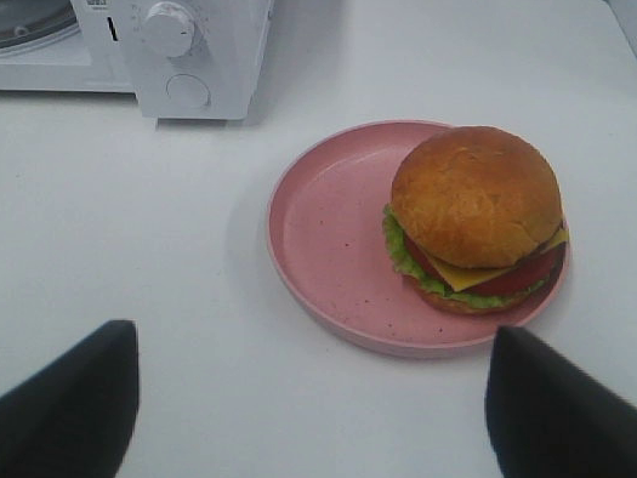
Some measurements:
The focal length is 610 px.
How far back from the point at (354,256) is the point at (312,29) along the optical axis? In meters, please. Just the number. 0.192
Find the depth of the point at (192,316). In meters, please. Just the number. 0.411
Need to know the nearer one: the point at (592,425) or the point at (282,447). point at (592,425)
For this image, determine the depth of the point at (416,104). In meters, please. Just the number. 0.538
What's the distance from my viewpoint to the point at (481,444)? In meters, please. Just the number. 0.348
